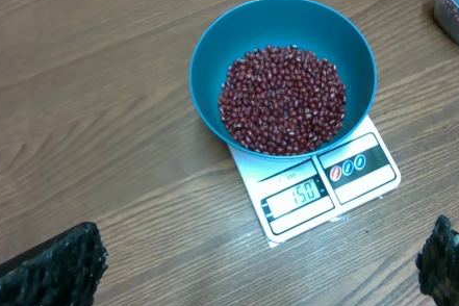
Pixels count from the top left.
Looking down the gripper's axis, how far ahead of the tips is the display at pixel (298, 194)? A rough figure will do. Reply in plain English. Projected onto the approach axis, the distance from the fingertips to the display at pixel (298, 194) comes to 0.21 m.
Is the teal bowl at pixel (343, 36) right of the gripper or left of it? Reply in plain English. From the hand's current position, the teal bowl at pixel (343, 36) is to the right.
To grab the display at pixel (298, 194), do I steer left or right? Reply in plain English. Relative to my fingers, the display at pixel (298, 194) is on my right.
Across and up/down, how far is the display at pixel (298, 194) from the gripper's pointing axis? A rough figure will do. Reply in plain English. The alignment correction needed for the display at pixel (298, 194) in the end effector's frame is 0.03 m right and 0.14 m down.
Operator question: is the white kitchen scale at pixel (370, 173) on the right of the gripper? yes
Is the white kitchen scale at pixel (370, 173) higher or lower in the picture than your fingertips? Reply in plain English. In the picture, the white kitchen scale at pixel (370, 173) appears higher than the fingertips.
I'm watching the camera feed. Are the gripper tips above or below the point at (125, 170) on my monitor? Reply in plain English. The gripper tips appear below the point at (125, 170) in the picture.
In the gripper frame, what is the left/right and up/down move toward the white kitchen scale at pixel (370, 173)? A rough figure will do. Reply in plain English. Aligning the claw with the white kitchen scale at pixel (370, 173) in the gripper's frame takes 0.11 m right and 0.13 m down.
